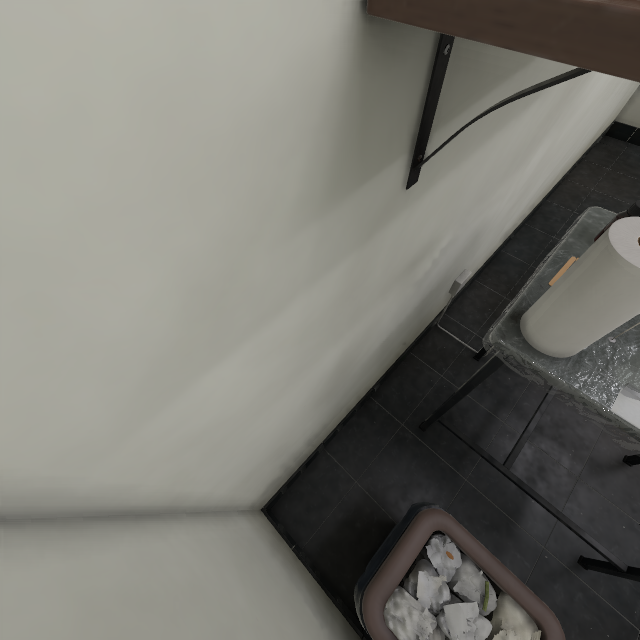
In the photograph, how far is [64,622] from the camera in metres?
0.215

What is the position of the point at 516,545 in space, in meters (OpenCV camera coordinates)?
(0.681, 0.781, 1.059)

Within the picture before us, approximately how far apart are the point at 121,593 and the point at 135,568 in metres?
0.042

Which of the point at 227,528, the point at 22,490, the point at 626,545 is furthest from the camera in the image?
the point at 626,545

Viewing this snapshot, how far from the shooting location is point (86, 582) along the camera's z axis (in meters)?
0.255

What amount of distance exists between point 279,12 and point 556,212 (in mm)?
2356

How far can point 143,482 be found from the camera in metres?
0.358

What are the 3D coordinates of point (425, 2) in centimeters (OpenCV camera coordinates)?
(6.0, -18.1, 17.5)

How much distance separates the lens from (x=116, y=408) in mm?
253

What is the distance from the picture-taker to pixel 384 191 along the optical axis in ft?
1.204

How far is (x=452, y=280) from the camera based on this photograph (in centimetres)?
116.0

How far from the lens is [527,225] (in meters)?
1.861

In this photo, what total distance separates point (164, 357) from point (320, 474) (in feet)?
3.635

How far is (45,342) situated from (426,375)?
4.574ft

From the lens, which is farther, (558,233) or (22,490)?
(558,233)

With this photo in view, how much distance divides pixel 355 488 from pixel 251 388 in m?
0.954

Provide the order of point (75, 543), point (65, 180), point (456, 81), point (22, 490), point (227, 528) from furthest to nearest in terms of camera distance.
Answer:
1. point (227, 528)
2. point (456, 81)
3. point (75, 543)
4. point (22, 490)
5. point (65, 180)

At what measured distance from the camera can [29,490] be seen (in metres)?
0.237

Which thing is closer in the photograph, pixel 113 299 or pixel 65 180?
pixel 65 180

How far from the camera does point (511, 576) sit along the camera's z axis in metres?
0.675

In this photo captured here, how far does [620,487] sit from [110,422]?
165.3 centimetres

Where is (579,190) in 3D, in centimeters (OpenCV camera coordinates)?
(170.6, -85.1, 201.0)

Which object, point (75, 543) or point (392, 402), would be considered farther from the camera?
point (392, 402)
